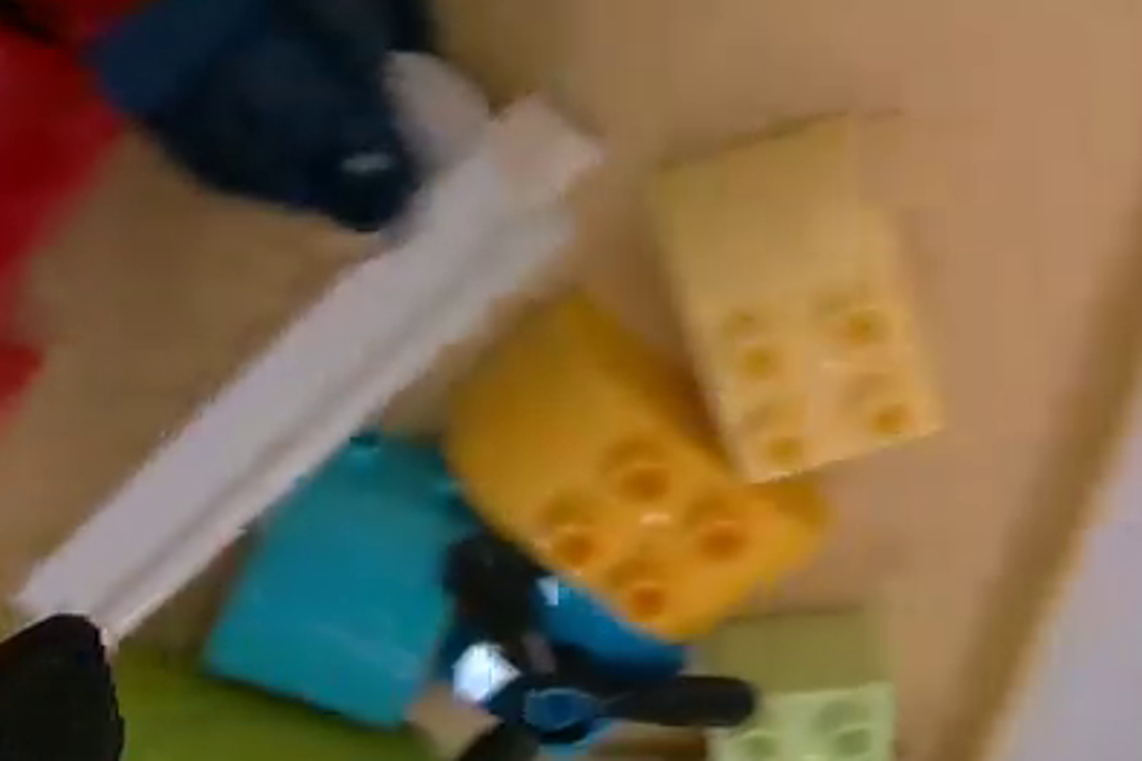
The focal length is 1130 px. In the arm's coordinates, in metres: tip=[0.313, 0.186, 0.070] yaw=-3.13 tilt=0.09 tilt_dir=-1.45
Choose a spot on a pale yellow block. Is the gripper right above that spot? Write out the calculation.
Pale yellow block: at (802, 296)
Spot straight below the gripper: (660, 306)
Error right in the picture ≈ 0.021 m
Error up in the picture ≈ 0.003 m
Picture right, in the arm's axes = (cos(yaw), sin(yaw)) = (cos(-3.13), sin(-3.13)) = (-1.000, -0.012)
Picture up, in the arm's axes = (-sin(yaw), cos(yaw)) = (0.012, -1.000)
Move = error right × picture right + error up × picture up = 0.021 × (-1.000, -0.012) + 0.003 × (0.012, -1.000) = (-0.021, -0.003) m
Goal = tip + move = (0.313, 0.186) + (-0.021, -0.003) = (0.292, 0.183) m
Length of the move = √((-0.021)² + (-0.003)²) = 0.021 m
Lined up (within 0.02 m)? 0.021 ≥ 0.02, so no
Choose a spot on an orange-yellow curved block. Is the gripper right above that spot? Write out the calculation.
Orange-yellow curved block: at (625, 467)
Spot straight below the gripper: (660, 306)
Error right in the picture ≈ -0.005 m
Error up in the picture ≈ -0.026 m
Picture right, in the arm's axes = (cos(yaw), sin(yaw)) = (cos(-3.13), sin(-3.13)) = (-1.000, -0.012)
Picture up, in the arm's axes = (-sin(yaw), cos(yaw)) = (0.012, -1.000)
Move = error right × picture right + error up × picture up = -0.005 × (-1.000, -0.012) + (-0.026) × (0.012, -1.000) = (0.005, 0.026) m
Goal = tip + move = (0.313, 0.186) + (0.005, 0.026) = (0.318, 0.212) m
Length of the move = √(0.005² + 0.026²) = 0.026 m
Lined up (within 0.02 m)? 0.026 ≥ 0.02, so no
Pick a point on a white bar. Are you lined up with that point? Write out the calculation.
White bar: at (307, 371)
Spot straight below the gripper: (660, 306)
Error right in the picture ≈ -0.045 m
Error up in the picture ≈ 0.002 m
Picture right, in the arm's axes = (cos(yaw), sin(yaw)) = (cos(-3.13), sin(-3.13)) = (-1.000, -0.012)
Picture up, in the arm's axes = (-sin(yaw), cos(yaw)) = (0.012, -1.000)
Move = error right × picture right + error up × picture up = -0.045 × (-1.000, -0.012) + 0.002 × (0.012, -1.000) = (0.045, -0.001) m
Goal = tip + move = (0.313, 0.186) + (0.045, -0.001) = (0.358, 0.185) m
Length of the move = √(0.045² + (-0.001)²) = 0.045 m
Lined up (within 0.02 m)? 0.045 ≥ 0.02, so no
